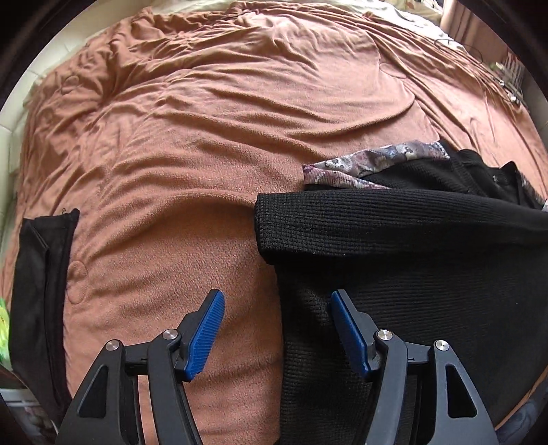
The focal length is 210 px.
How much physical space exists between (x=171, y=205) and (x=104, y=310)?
0.117 m

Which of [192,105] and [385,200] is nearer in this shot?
[385,200]

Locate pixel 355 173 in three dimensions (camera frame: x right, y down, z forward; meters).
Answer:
(0.062, -0.049, 0.149)

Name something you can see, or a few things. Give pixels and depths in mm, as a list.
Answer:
- brown blanket [178,144]: 186 mm
- rumpled terracotta blanket [205,136]: 183 mm
- black knitted garment [393,239]: 111 mm

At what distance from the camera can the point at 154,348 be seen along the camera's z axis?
6.2cm

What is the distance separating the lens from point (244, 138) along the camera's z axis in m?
0.177

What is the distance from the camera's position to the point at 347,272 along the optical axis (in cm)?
12.6

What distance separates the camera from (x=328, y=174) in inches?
5.36

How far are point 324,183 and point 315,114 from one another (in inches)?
4.03

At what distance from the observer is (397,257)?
12.0 centimetres

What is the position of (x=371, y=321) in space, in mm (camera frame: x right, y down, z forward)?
(42, 38, 81)

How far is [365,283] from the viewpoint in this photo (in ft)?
0.403

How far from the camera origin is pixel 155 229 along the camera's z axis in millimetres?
149

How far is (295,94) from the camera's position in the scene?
20.5 centimetres

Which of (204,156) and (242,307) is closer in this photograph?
(242,307)

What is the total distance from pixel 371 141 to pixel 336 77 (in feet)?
0.452

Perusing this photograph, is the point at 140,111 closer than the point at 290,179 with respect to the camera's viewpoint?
No

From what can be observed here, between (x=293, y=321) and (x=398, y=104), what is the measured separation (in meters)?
0.277
